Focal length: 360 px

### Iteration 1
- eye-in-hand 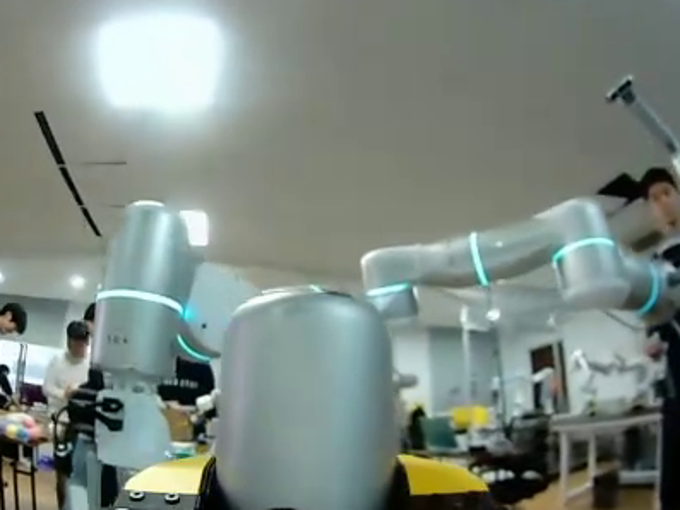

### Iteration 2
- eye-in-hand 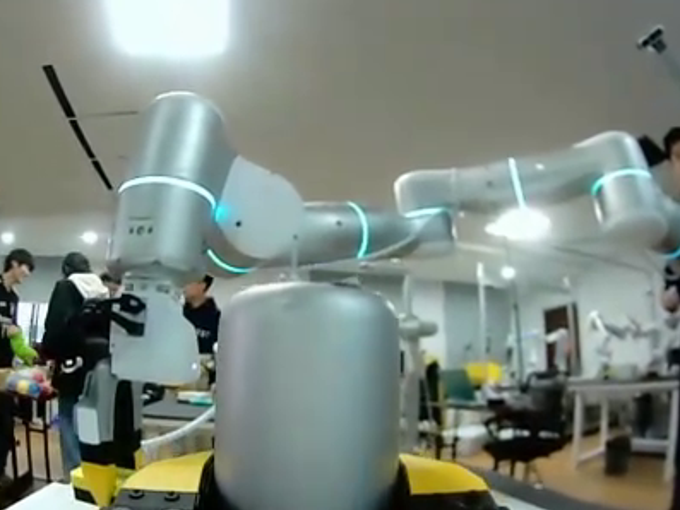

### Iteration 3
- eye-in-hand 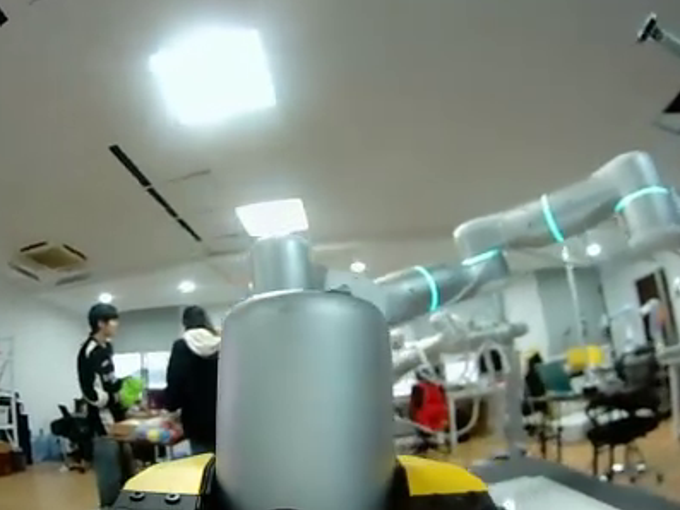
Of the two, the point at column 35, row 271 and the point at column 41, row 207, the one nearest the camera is the point at column 41, row 207.
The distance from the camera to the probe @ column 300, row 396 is 0.08 m.
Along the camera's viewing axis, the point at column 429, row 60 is 1.91 m out.
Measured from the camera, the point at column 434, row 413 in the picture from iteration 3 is 3.65 m away.
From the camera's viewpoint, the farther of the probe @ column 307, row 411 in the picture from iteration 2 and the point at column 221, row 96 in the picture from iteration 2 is the point at column 221, row 96 in the picture from iteration 2.
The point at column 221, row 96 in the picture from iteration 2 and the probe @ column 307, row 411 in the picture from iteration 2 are 2.51 m apart.
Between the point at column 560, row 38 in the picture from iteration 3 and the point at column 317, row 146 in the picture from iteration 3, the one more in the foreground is the point at column 560, row 38 in the picture from iteration 3.
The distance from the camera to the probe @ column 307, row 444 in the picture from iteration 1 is 0.07 m.
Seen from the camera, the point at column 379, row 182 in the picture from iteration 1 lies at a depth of 2.77 m.
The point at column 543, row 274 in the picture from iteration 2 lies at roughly 4.96 m from the camera.
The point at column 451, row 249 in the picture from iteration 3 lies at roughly 4.55 m from the camera.
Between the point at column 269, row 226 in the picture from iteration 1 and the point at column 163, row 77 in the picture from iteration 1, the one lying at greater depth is the point at column 269, row 226 in the picture from iteration 1.
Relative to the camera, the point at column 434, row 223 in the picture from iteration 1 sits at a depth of 3.31 m.
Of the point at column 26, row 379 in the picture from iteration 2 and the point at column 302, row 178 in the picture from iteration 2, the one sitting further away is the point at column 302, row 178 in the picture from iteration 2.
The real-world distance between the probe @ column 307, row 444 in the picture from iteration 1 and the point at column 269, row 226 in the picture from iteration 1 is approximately 3.27 m.
